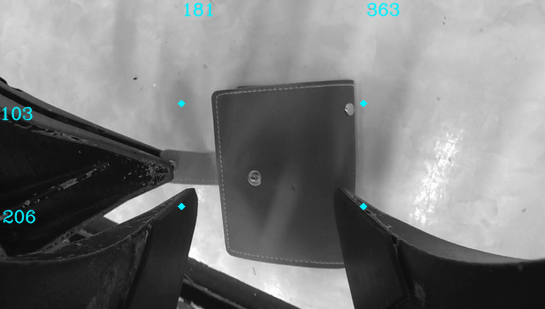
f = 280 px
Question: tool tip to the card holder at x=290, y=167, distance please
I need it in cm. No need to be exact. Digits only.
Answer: 2

